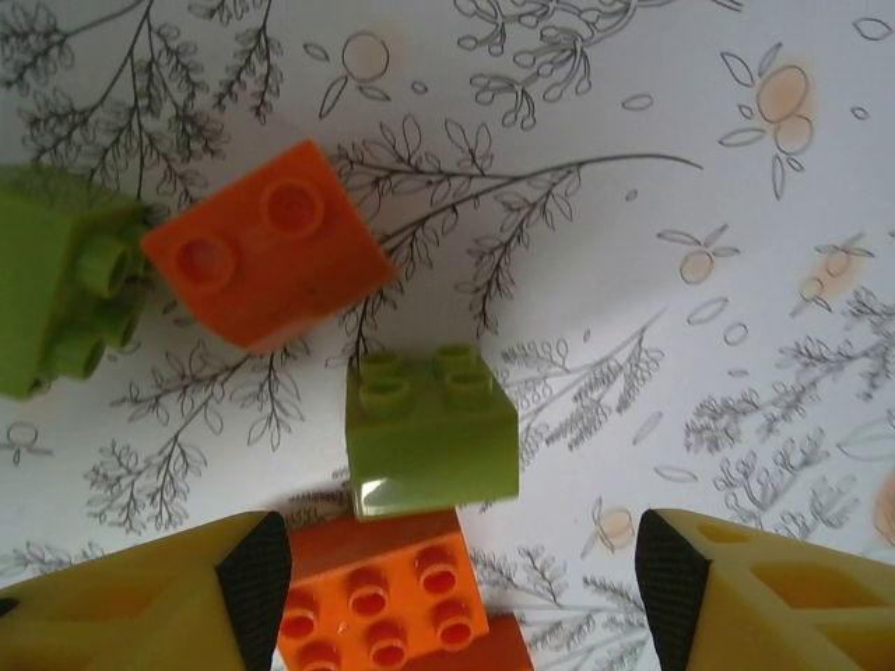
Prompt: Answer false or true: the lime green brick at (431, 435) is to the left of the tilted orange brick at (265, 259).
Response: false

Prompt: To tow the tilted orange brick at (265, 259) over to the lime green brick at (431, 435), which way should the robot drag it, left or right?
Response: right

